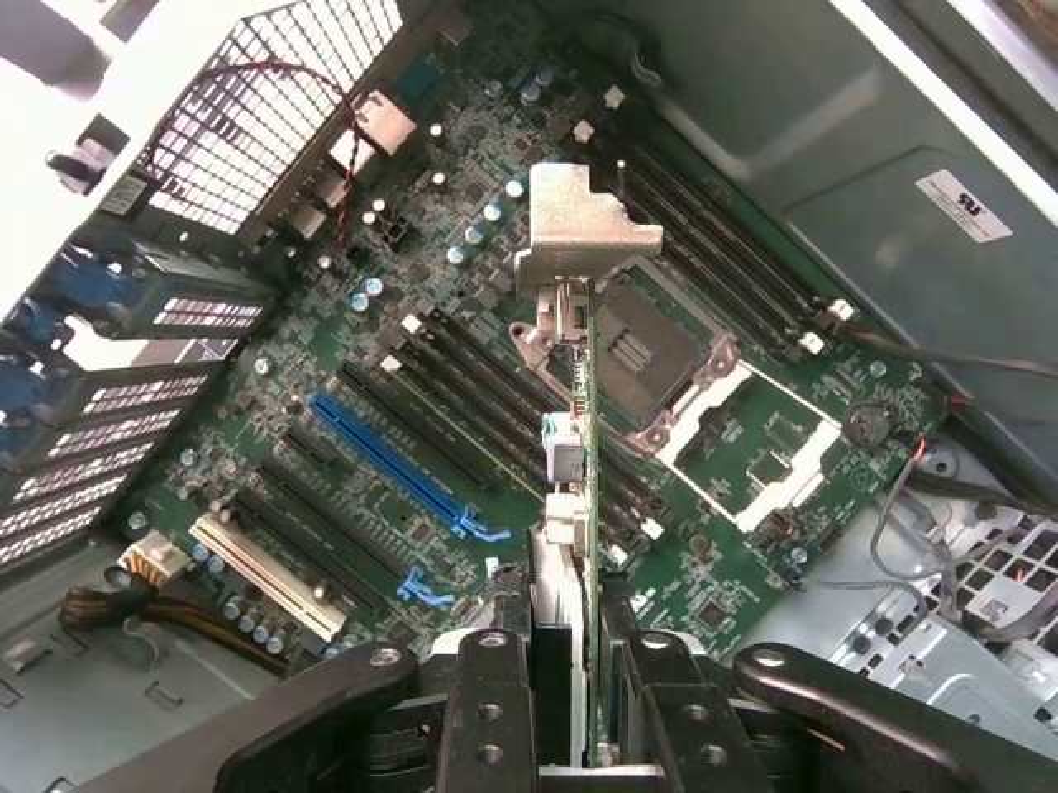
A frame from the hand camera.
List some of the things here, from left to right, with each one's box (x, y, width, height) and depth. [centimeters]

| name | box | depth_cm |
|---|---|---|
| black power cable | [58, 567, 228, 109] | 25.5 |
| green computer motherboard | [114, 2, 828, 652] | 29.4 |
| thin red black wire | [145, 59, 215, 184] | 26.7 |
| black power cable | [843, 327, 215, 51] | 29.1 |
| black power cable | [906, 469, 150, 46] | 33.8 |
| thin red black wire | [947, 395, 111, 31] | 31.9 |
| black power cable | [969, 582, 89, 61] | 25.4 |

